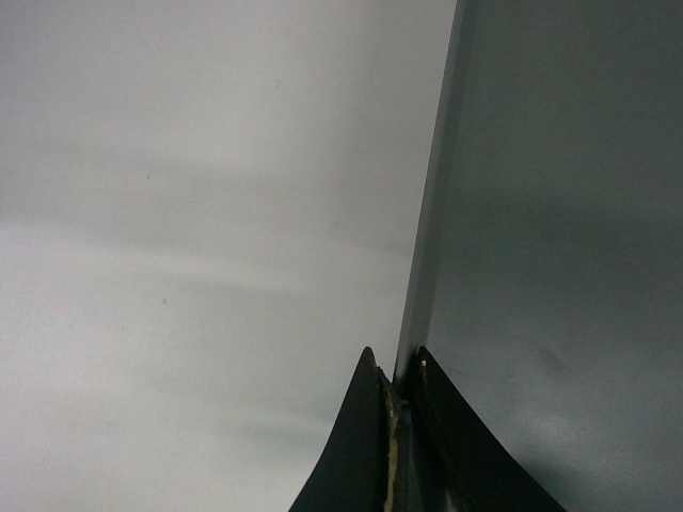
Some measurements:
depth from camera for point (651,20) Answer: Maybe 12.0 cm.
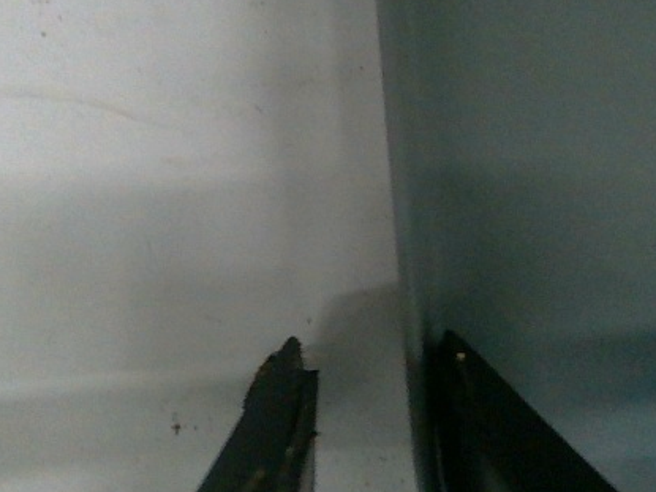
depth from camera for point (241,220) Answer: Maybe 10.5 cm.
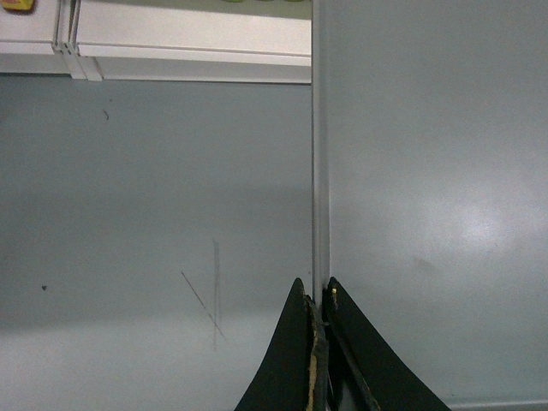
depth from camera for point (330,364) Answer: Maybe 8.6 cm.
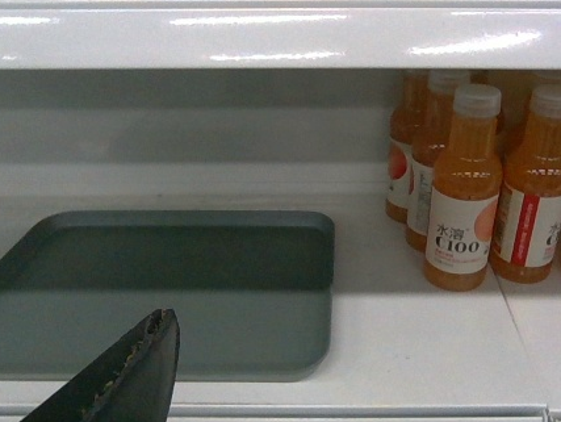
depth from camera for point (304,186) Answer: Maybe 66.5 cm.
